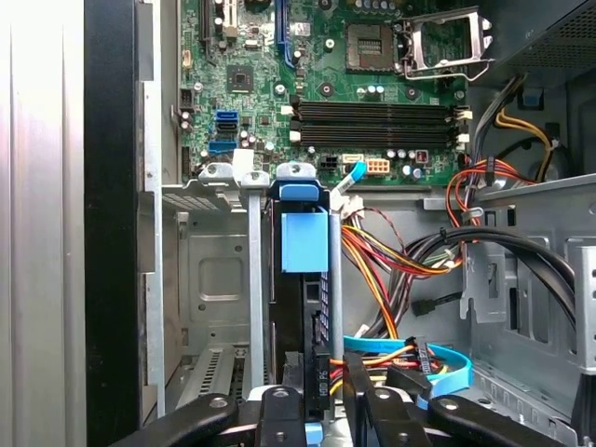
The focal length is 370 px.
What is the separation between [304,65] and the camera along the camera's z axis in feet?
1.000

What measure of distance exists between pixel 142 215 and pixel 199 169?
0.150 m

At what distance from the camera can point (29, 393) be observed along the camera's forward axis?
11.55 inches

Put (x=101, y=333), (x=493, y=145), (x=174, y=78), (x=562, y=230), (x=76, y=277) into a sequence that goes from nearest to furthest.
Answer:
(x=101, y=333) → (x=562, y=230) → (x=174, y=78) → (x=76, y=277) → (x=493, y=145)

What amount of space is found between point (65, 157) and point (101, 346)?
229 millimetres

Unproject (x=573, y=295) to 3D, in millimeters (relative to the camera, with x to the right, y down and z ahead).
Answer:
(153, 37, 203)

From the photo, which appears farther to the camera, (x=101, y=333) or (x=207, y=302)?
(x=207, y=302)

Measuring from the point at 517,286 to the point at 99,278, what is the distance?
332mm

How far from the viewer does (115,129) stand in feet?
0.452

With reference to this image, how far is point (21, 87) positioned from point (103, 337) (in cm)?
27.3

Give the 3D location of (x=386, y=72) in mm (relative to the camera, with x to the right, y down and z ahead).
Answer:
(75, -132, 311)

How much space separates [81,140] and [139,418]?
9.89 inches

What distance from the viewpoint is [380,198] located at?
32.1 cm

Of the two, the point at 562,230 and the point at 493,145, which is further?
the point at 493,145

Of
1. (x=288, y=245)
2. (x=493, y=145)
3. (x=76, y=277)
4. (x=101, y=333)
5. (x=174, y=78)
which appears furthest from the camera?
(x=493, y=145)

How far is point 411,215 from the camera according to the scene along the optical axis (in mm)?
326

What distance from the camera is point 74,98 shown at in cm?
30.3

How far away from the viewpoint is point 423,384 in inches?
5.08

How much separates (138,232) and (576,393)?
235 mm

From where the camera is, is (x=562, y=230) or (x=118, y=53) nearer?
(x=118, y=53)

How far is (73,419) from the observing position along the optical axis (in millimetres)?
297

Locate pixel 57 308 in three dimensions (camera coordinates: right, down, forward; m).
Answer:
(-0.197, 0.066, 0.297)

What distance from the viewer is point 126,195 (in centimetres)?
13.8
